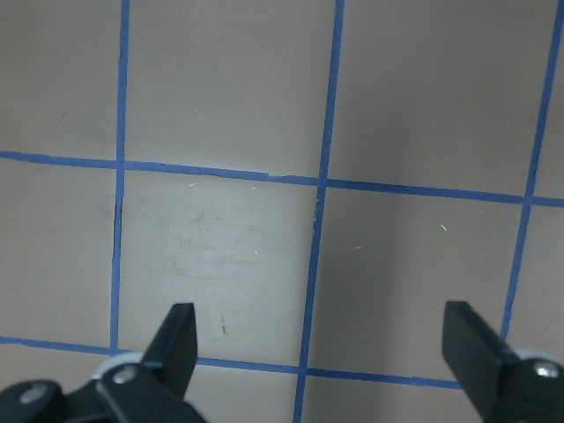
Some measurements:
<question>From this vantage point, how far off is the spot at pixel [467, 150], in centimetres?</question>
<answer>That's 47.3 centimetres.</answer>
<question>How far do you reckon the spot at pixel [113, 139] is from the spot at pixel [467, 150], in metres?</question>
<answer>Roughly 0.411 metres.</answer>
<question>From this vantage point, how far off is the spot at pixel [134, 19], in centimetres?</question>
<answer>46.4 centimetres or so.</answer>
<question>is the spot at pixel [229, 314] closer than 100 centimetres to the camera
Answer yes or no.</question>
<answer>Yes</answer>
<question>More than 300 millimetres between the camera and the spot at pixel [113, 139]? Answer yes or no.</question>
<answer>Yes</answer>
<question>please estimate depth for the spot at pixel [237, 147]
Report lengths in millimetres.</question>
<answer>Approximately 480 millimetres.</answer>
